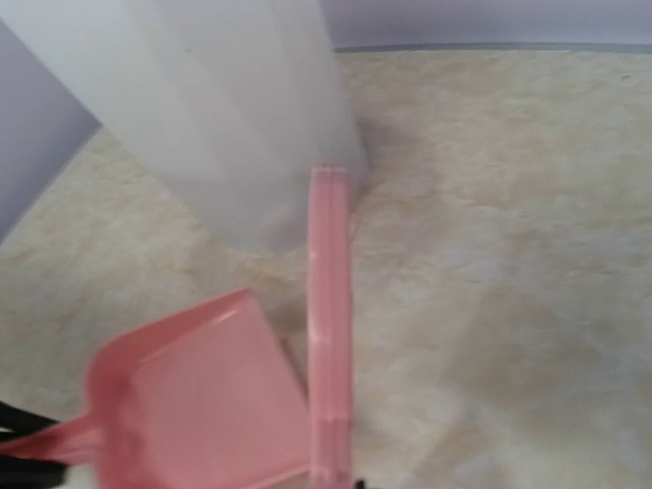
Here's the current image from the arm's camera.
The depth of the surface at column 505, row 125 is 44 cm.
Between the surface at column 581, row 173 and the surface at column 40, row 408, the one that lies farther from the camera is the surface at column 40, row 408.
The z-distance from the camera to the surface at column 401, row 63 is 57 cm.
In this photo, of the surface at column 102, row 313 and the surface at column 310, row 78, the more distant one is the surface at column 102, row 313.
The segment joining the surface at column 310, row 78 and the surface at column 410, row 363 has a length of 20 cm.
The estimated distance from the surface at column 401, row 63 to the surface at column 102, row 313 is 42 cm.
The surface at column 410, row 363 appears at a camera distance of 33 cm.
